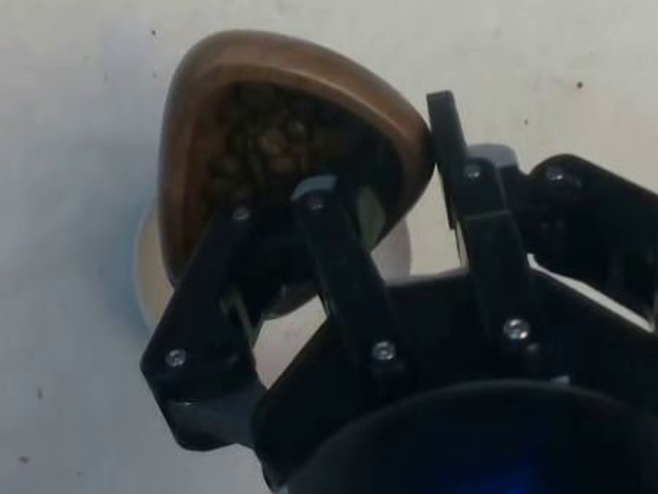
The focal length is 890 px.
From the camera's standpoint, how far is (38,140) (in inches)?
15.73

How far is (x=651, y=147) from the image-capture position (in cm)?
44.3

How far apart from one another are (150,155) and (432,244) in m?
0.142

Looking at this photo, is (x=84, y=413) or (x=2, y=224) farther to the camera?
(x=84, y=413)

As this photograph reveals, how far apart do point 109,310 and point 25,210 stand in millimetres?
62

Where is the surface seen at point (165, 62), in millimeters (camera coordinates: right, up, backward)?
(-73, 82, -397)

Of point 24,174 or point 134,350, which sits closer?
point 24,174

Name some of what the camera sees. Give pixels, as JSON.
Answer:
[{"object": "cup", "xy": [270, 146]}]

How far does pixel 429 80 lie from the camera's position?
0.417 m

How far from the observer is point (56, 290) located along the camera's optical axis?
1.389 feet

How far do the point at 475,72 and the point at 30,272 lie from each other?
22.8cm

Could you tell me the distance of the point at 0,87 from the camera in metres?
0.390

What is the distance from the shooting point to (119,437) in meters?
0.453

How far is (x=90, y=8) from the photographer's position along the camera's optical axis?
0.385 m

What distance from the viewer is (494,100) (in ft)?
1.393

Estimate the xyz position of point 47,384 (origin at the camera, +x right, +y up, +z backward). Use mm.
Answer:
(-140, -68, -438)

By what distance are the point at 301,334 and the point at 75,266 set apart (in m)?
0.113
